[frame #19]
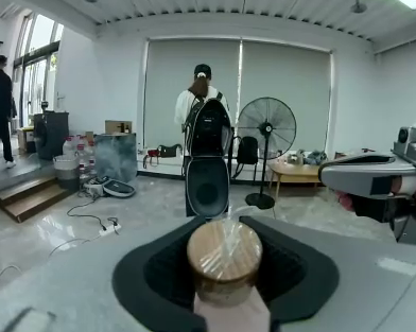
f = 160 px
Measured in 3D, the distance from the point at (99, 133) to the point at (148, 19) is seven feet.
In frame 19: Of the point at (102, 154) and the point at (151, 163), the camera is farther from the point at (151, 163).
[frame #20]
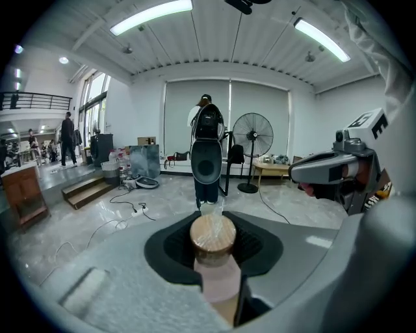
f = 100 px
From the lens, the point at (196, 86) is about seven feet away.
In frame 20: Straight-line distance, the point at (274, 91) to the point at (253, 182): eight feet.
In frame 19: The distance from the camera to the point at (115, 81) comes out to eight feet.
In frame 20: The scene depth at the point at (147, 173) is six feet.
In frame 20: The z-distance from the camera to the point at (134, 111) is seven feet.
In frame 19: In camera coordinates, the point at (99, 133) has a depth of nine feet.
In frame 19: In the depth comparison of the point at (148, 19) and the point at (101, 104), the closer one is the point at (148, 19).
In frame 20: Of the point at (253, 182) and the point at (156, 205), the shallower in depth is the point at (156, 205).
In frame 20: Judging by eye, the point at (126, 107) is seven feet from the camera.
